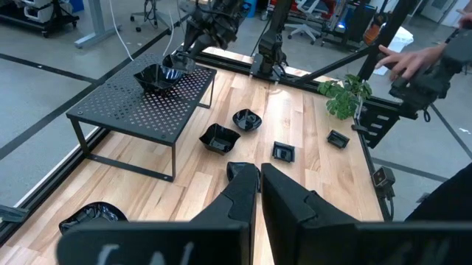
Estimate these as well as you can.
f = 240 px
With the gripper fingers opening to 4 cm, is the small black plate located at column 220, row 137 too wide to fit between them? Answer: yes
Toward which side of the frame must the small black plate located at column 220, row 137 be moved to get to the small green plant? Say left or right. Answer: right
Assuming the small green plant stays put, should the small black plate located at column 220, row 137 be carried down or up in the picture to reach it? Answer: up
